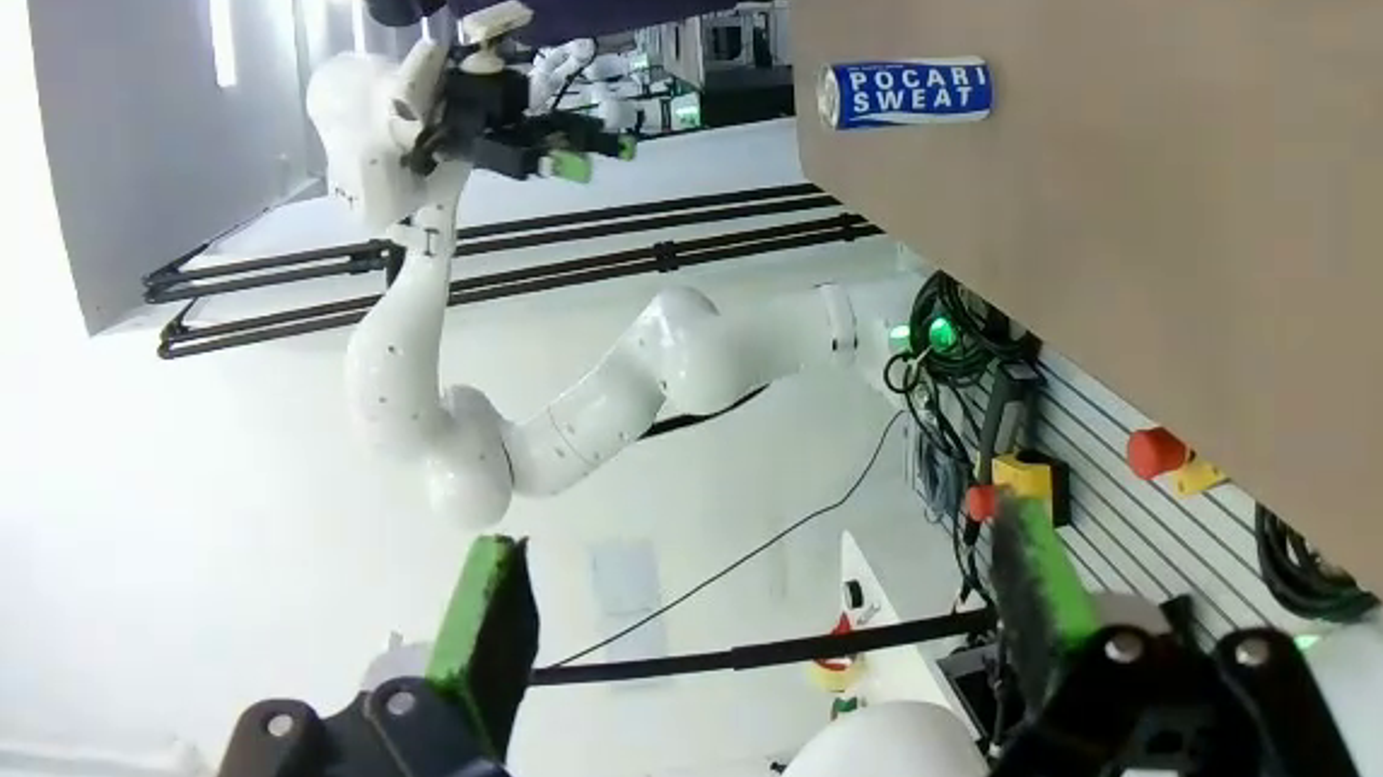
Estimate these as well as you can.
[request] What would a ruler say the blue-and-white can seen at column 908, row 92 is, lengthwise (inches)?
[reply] about 5.5 in
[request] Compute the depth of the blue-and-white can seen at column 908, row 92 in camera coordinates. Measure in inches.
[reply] about 25.5 in
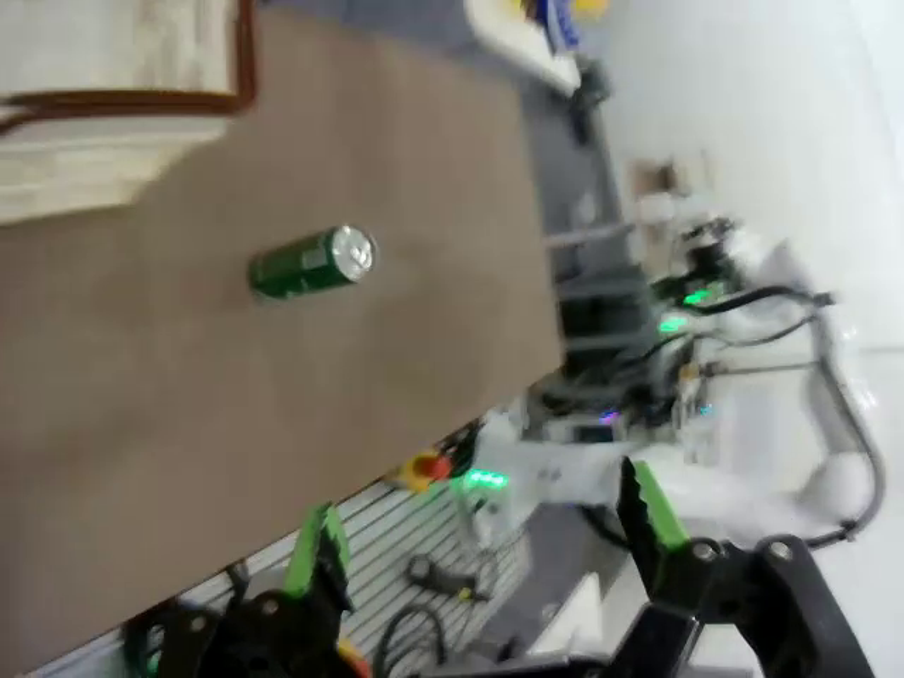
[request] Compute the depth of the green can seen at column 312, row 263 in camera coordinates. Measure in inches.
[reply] about 16.3 in
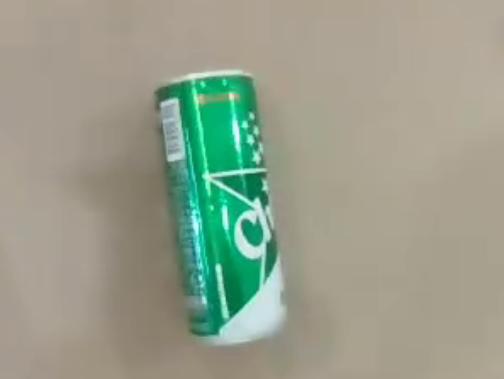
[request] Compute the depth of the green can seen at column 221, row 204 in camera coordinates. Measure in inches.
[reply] about 11.6 in
